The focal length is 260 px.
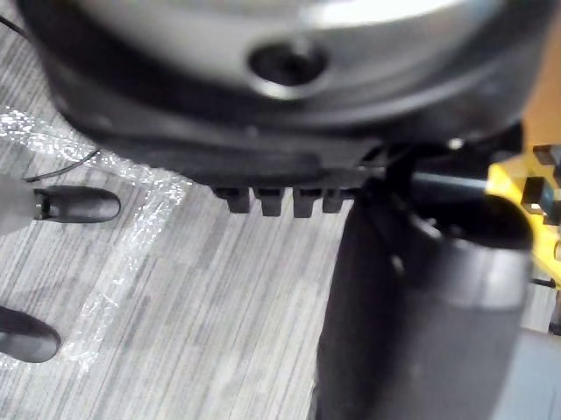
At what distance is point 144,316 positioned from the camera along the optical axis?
0.619m

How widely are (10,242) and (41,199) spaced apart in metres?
0.140

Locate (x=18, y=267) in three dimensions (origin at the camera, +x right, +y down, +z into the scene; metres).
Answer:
(-0.541, 0.084, 0.508)

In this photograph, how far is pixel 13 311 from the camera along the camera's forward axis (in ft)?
1.610

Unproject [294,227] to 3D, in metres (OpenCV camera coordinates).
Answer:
(0.008, 0.010, 0.777)

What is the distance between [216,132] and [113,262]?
2.184 feet

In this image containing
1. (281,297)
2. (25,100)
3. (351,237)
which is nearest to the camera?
(351,237)

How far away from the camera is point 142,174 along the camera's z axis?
58.2cm

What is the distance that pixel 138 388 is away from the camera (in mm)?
631

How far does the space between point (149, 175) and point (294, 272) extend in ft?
1.502

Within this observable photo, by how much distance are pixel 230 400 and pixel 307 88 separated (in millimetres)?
885

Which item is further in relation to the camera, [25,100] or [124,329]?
[124,329]

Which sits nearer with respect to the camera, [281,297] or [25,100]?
[25,100]

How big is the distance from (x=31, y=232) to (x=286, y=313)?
62.6cm

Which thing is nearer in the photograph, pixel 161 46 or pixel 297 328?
pixel 161 46

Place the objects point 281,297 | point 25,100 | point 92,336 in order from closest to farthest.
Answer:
point 25,100
point 92,336
point 281,297

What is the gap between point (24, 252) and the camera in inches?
20.04

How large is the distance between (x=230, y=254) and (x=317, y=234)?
27.3 cm

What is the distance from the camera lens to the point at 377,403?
53 millimetres

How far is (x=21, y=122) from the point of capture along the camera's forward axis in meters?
0.485

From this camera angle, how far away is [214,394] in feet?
2.356

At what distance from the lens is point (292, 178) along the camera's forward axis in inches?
2.91

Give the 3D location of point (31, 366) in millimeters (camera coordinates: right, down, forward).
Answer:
(-543, 295, 531)
